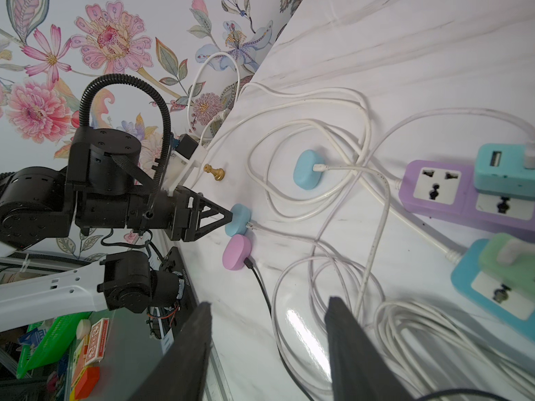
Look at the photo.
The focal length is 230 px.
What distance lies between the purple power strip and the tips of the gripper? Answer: 0.229 meters
